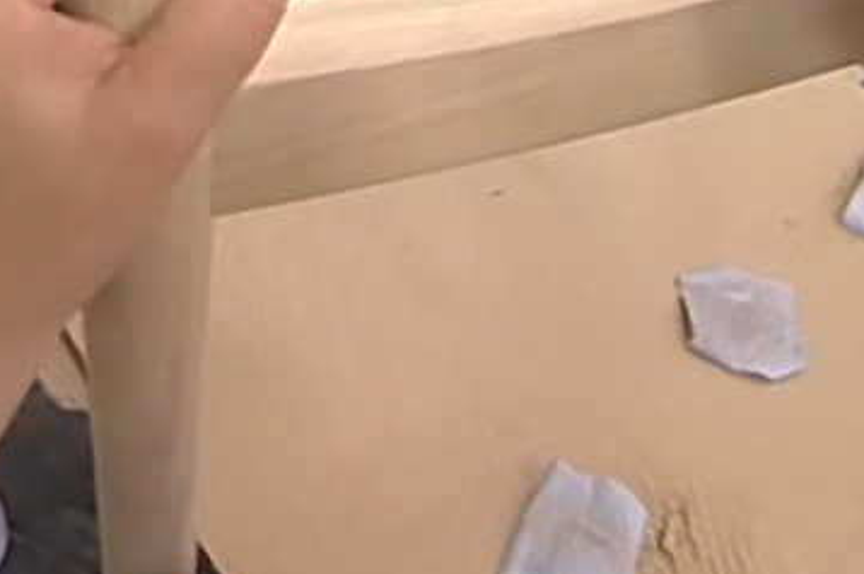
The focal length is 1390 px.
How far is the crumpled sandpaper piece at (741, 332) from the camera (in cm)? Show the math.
Opposite edges: (683, 326), (803, 327)
Actual size: about 11.2 cm
Apparent size = sqrt((803 - 683)^2 + (327 - 326)^2) = 120 px
Depth = focal length * actual size / apparent size = 1390 * 11.2 / 120 = 129.7 cm
